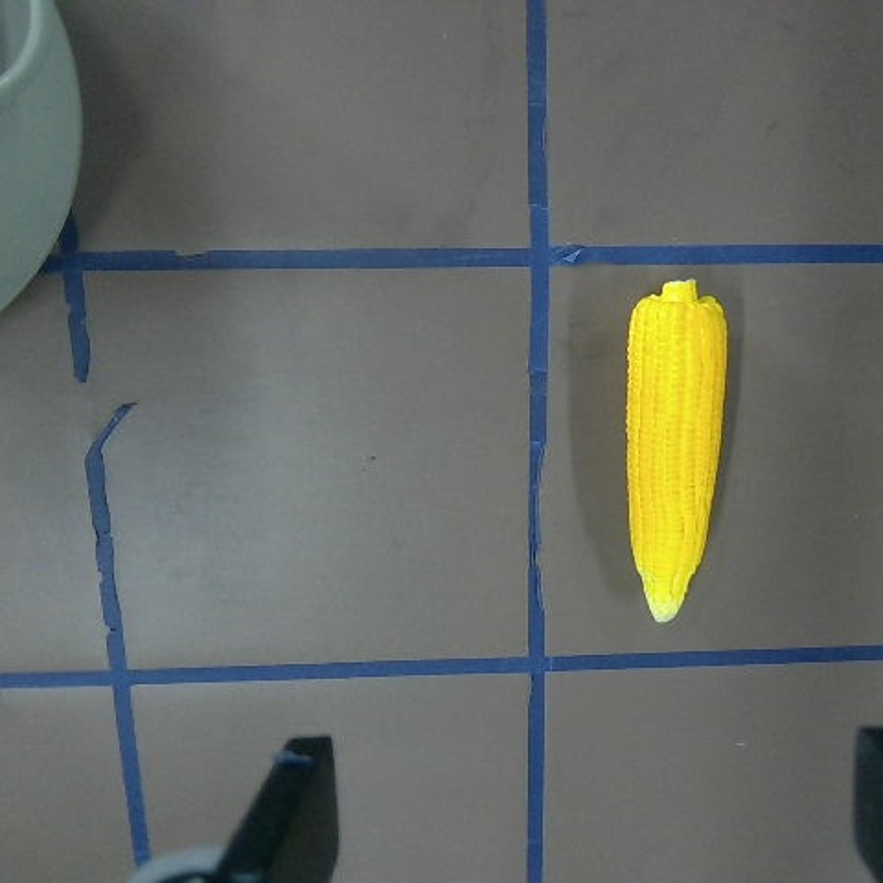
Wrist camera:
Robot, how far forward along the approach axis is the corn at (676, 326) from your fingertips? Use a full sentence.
Along the gripper's pointing direction, the corn lies ahead of the fingertips by 0.273 meters.

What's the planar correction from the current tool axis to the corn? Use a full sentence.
The in-plane displacement between the gripper axis and the corn amounts to 0.060 meters to the right and 0.088 meters up.

